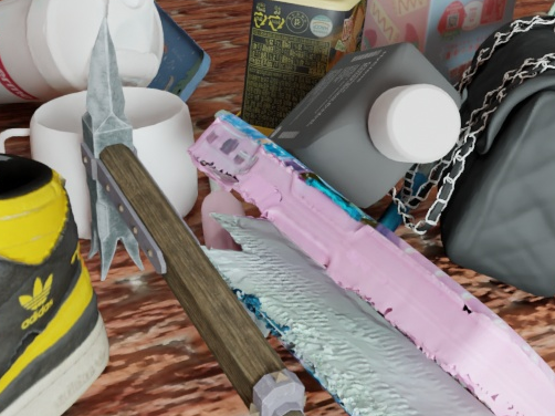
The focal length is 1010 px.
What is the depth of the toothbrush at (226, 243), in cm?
57.5
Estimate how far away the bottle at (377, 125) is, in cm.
53.9
